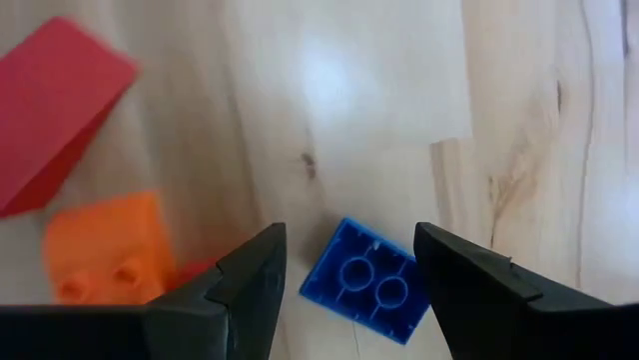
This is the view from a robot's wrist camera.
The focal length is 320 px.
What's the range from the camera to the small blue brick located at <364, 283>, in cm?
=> 11.7
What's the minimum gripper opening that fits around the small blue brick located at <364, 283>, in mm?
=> 31
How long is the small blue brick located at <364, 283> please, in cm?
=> 4.3
